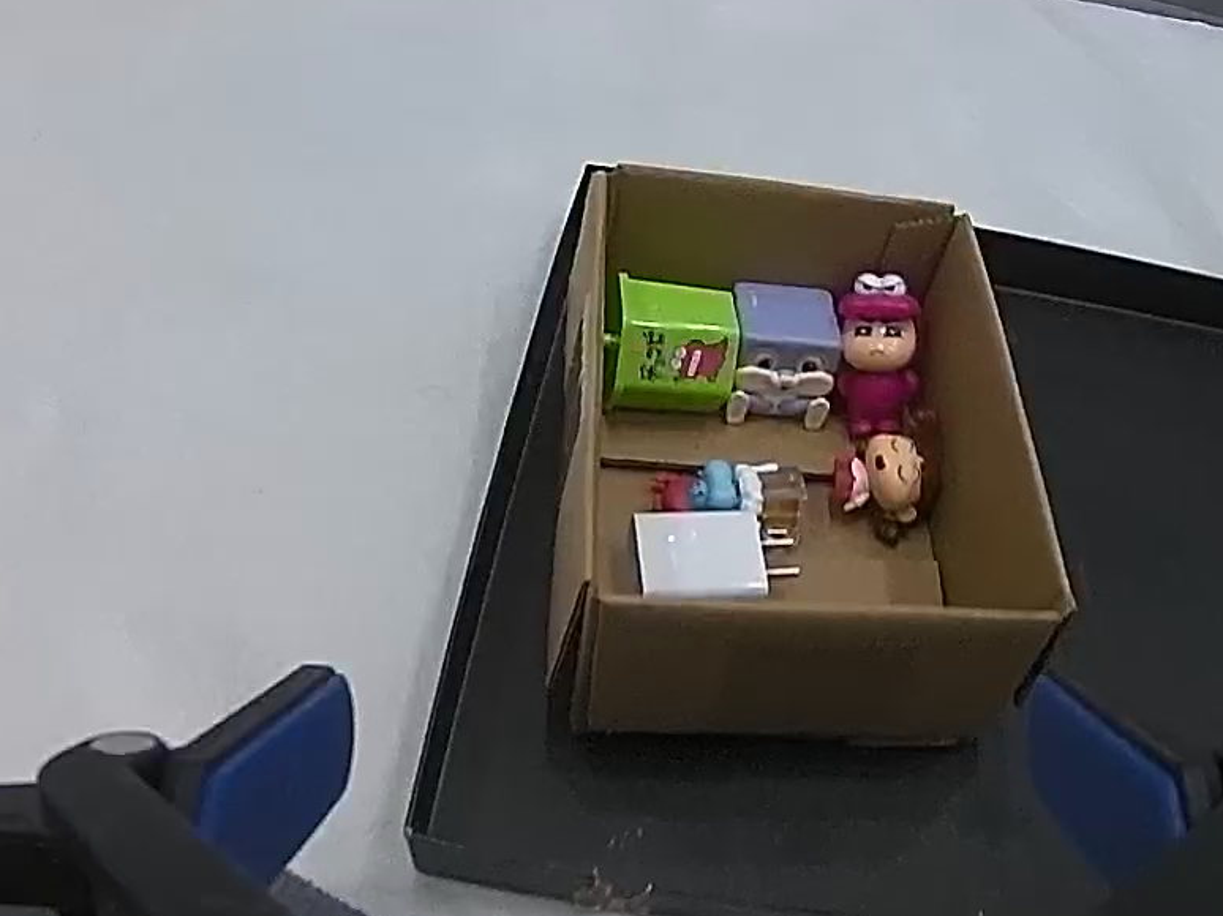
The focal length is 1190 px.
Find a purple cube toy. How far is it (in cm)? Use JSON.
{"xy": [789, 327], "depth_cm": 46.5}
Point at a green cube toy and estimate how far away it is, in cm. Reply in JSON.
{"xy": [675, 341], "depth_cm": 45.0}
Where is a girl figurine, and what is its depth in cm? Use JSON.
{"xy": [877, 313], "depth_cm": 46.2}
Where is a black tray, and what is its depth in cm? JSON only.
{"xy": [1201, 427], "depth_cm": 53.4}
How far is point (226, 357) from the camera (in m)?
0.48
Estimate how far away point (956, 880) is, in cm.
38.2
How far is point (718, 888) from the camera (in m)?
0.37
